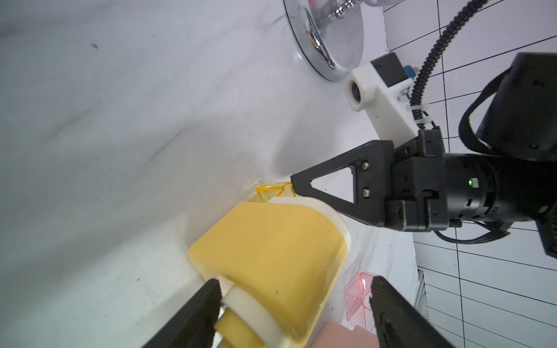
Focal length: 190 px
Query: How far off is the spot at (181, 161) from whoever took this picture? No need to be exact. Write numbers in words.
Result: Thirteen centimetres.
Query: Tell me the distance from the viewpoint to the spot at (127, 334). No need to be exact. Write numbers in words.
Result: Eleven centimetres.
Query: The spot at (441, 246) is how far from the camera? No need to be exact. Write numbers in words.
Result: Fifty-two centimetres.
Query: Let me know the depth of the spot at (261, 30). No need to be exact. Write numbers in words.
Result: Eighteen centimetres.
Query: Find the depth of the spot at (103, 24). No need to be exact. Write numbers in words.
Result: Ten centimetres.
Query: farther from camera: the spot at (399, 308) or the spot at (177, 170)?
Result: The spot at (177, 170).
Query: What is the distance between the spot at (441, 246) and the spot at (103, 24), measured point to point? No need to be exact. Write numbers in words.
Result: Seventy-one centimetres.
